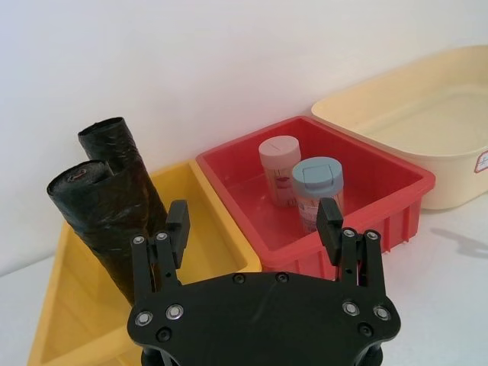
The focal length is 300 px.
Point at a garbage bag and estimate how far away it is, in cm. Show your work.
Pixel: (97, 221)
Edges: (87, 245), (148, 199)
Apparent span = √((148 - 87)² + (245 - 199)²) = 76 px
Real span ≈ 5.9 cm
Distance from the camera = focal length × real span / apparent span = 300 × 5.9 / 76 = 23.3 cm
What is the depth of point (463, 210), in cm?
34.2
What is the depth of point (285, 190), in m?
0.385
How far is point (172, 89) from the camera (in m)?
0.390
